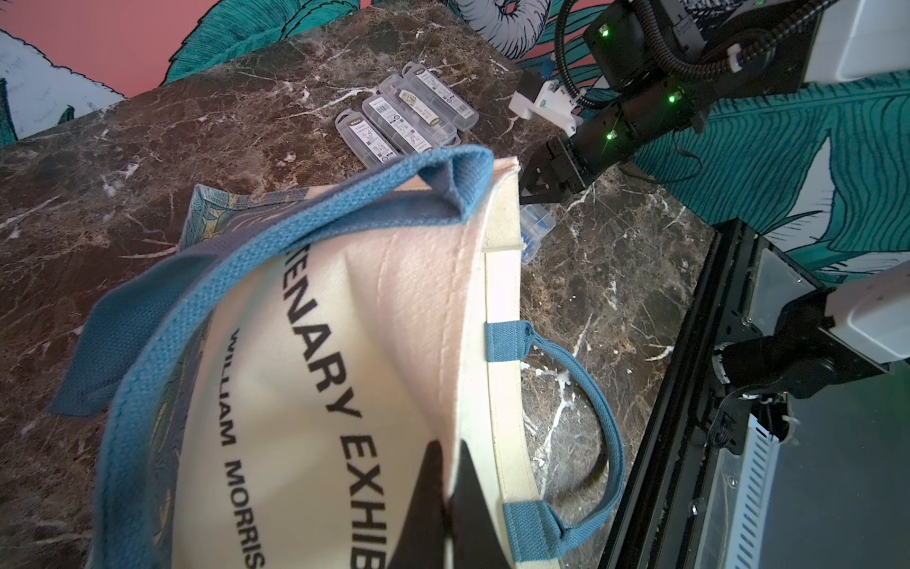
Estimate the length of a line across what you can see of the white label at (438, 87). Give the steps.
Real size ≈ 10.8 cm
Opposite edges: (420, 71), (471, 116)
Apparent size = sqrt((471 - 420)^2 + (116 - 71)^2) = 68 px
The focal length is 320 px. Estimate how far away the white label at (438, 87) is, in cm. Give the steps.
Depth = focal length * real size / apparent size = 320 * 10.8 / 68 = 50.8 cm
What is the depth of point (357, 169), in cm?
43.0
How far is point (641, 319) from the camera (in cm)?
44.9
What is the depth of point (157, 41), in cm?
38.1
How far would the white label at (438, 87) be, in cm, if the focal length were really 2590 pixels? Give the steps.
Depth = focal length * real size / apparent size = 2590 * 10.8 / 68 = 411.4 cm
